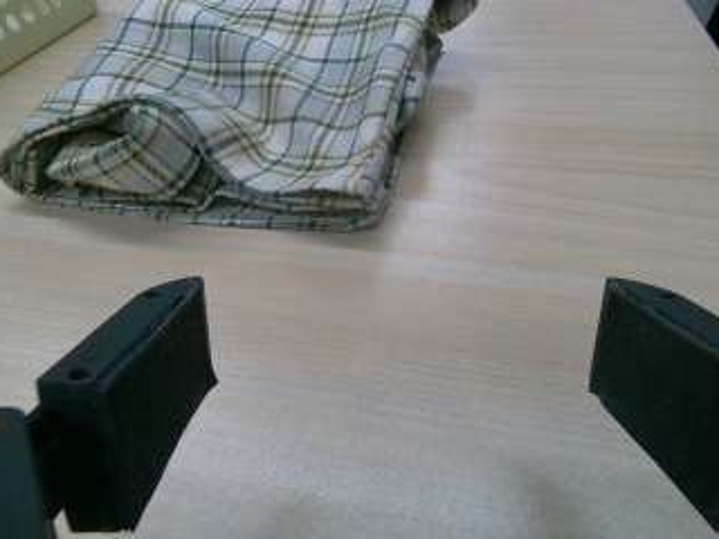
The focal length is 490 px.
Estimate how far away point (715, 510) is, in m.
0.067
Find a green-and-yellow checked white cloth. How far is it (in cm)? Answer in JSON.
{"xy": [225, 117], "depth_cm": 19.4}
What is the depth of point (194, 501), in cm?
11.9
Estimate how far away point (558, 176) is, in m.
0.197
